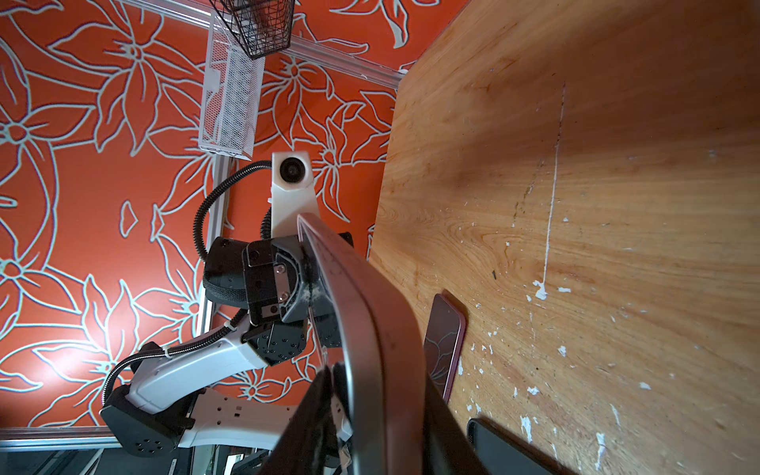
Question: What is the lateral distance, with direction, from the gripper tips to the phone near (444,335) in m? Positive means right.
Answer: +0.098

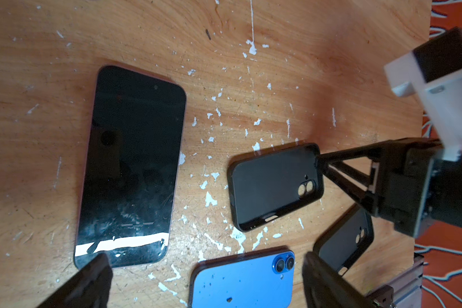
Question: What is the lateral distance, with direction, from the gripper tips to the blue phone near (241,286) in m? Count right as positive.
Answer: +0.044

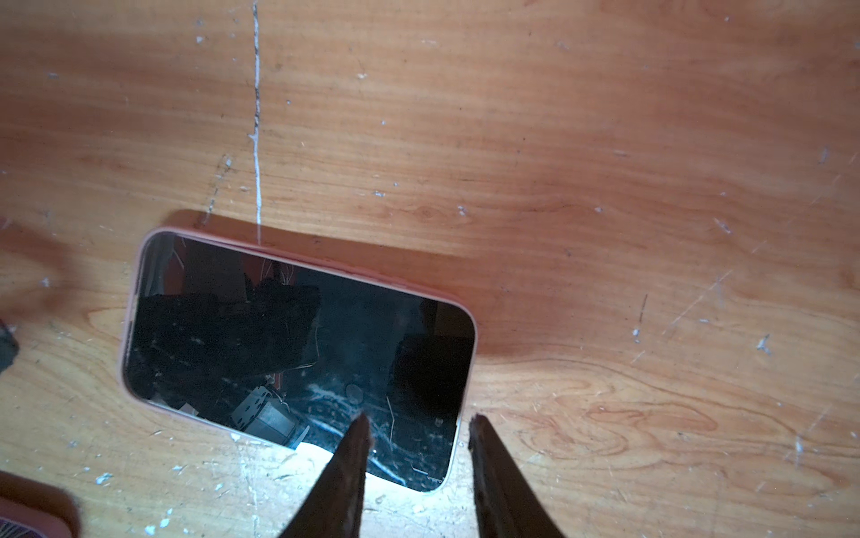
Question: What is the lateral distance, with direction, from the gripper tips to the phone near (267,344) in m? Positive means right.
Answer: -0.067

